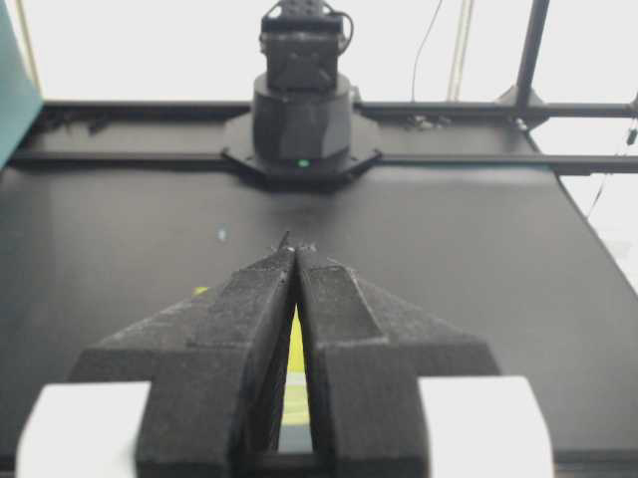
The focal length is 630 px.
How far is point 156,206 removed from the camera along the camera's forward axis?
74.8cm

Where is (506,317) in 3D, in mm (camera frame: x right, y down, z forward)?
(181, 75, 574)

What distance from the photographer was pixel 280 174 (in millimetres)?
773

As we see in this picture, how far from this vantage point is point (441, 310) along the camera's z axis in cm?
58.1

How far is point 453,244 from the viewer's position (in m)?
0.679

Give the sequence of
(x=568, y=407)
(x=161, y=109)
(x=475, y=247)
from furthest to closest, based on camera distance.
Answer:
(x=161, y=109)
(x=475, y=247)
(x=568, y=407)

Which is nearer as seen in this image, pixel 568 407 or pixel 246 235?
pixel 568 407

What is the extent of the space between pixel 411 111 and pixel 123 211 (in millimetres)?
490

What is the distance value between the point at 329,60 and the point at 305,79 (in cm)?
3.4

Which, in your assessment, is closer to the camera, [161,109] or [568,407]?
[568,407]

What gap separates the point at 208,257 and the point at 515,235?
335 mm

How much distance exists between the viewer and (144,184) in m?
0.799

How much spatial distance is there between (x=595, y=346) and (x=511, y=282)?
103 mm

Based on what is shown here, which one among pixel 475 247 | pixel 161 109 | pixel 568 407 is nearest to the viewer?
pixel 568 407

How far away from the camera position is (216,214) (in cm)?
73.3

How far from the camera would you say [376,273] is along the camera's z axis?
629mm

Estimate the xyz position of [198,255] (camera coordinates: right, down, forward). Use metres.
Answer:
(-0.113, 0.021, 0.657)

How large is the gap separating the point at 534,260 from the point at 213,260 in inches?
13.04

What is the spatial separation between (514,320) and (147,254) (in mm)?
369

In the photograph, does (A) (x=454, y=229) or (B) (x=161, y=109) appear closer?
(A) (x=454, y=229)

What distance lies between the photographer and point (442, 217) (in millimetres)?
731

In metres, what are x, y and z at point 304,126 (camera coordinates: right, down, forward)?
(-0.004, -0.127, 0.746)

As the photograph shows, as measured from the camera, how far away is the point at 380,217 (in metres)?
0.729
